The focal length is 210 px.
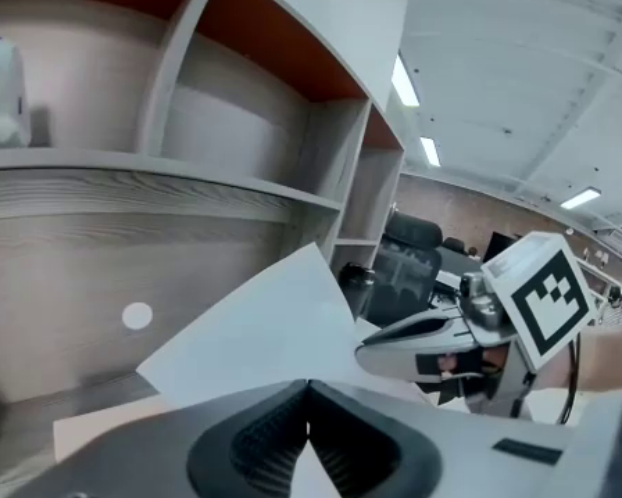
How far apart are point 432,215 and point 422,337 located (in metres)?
5.272

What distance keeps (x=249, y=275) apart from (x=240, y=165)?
0.727ft

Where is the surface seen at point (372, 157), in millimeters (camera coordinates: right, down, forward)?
(184, -279, 607)

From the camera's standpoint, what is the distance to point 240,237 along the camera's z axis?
15.56 inches

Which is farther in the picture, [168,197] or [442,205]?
[442,205]

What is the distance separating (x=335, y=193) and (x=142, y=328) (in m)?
0.417

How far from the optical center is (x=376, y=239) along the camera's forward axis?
605 millimetres

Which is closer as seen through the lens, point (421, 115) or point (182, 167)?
point (182, 167)

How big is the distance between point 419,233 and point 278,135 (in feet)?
3.224

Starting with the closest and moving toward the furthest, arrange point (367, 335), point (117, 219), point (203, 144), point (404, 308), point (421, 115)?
point (117, 219)
point (203, 144)
point (367, 335)
point (404, 308)
point (421, 115)

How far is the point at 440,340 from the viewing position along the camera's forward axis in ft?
0.451

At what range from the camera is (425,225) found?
1.111 meters

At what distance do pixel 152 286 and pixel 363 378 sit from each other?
0.328 m

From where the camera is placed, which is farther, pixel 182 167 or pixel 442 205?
pixel 442 205

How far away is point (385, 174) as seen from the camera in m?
0.588

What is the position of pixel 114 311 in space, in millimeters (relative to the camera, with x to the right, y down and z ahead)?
(-298, 84, 237)

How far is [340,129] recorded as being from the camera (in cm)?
38.4

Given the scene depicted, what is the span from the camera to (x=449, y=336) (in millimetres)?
138

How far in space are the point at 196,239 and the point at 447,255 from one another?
2554mm

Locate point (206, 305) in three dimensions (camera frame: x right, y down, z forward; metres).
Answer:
(-0.205, 0.107, 0.371)

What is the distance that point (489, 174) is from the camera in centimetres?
359.0

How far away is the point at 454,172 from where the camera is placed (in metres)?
4.221

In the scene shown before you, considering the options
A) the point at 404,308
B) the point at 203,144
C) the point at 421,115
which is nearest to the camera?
the point at 203,144
